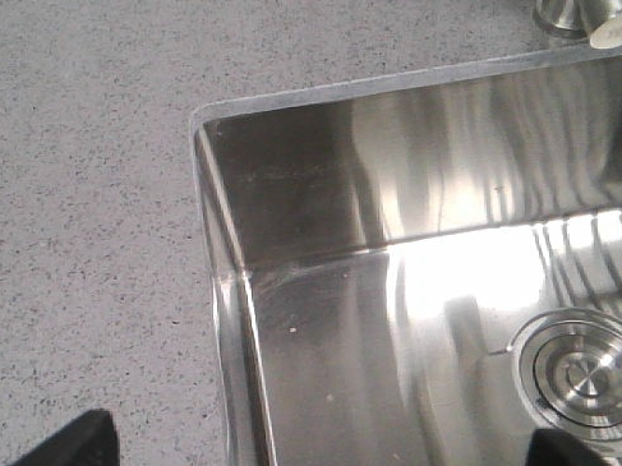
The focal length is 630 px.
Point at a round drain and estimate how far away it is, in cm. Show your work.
Position in the image: (583, 373)
Opposite edges: (547, 314), (620, 438)
Size in the image = √((620 - 547)² + (438 - 314)²) = 144 px
Actual size ≈ 11.5 cm
Distance = focal length · actual size / size in the image = 630 · 11.5 / 144 = 50.3 cm
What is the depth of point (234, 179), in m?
0.496
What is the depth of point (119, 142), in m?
0.425
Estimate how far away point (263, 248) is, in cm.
57.1
